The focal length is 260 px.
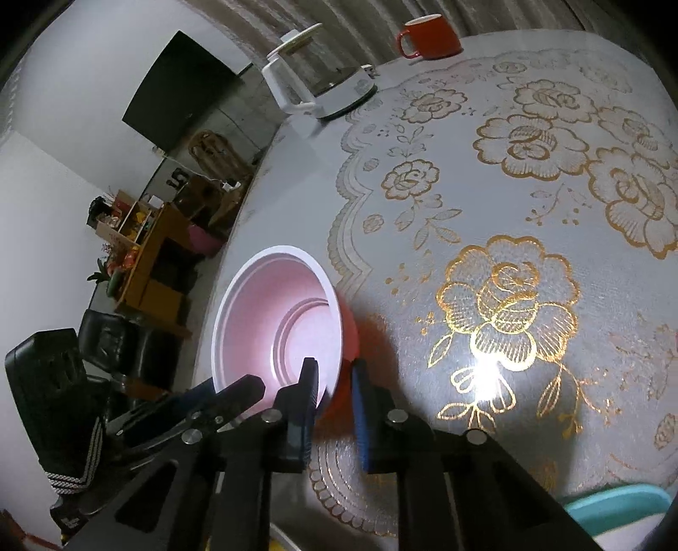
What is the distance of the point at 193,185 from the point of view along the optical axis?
6.430ft

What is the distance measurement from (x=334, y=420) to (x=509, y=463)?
0.125 metres

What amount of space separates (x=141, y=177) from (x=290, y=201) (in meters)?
2.752

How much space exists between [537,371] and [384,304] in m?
0.109

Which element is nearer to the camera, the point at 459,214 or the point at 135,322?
the point at 459,214

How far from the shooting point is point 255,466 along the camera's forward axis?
0.181ft

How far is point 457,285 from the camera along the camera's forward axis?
0.494 ft

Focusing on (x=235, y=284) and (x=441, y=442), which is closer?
(x=441, y=442)

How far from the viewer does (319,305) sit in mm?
182

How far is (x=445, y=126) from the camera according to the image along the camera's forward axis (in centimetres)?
21.5

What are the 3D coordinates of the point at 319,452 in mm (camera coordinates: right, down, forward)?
(-9, 107, 155)

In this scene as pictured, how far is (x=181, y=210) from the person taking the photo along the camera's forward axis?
2.216 meters

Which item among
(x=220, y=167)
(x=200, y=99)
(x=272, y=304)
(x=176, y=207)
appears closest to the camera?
(x=272, y=304)

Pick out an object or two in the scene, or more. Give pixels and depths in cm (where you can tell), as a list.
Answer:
- bowl [271,305]: 18.7 cm
- teal dish [618,504]

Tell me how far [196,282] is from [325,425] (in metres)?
2.845

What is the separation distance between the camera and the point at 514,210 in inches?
5.60

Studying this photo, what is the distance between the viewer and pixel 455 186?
0.591 feet

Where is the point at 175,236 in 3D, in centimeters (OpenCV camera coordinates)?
(-165.9, -62.9, 233.5)
